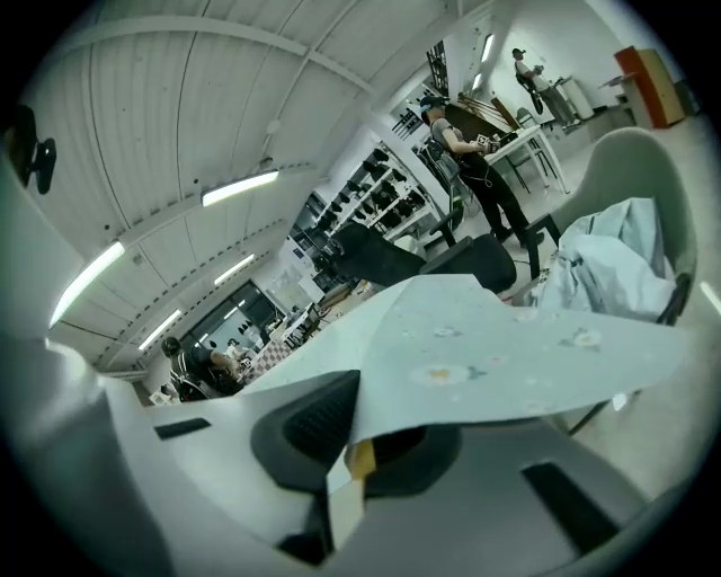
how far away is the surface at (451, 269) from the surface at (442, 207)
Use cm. 268.0 centimeters
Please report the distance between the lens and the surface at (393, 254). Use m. 1.088 meters
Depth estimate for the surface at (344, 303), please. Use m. 4.192 meters
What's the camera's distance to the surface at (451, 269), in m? 0.564 meters
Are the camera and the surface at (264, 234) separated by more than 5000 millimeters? No
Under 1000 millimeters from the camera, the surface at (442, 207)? No
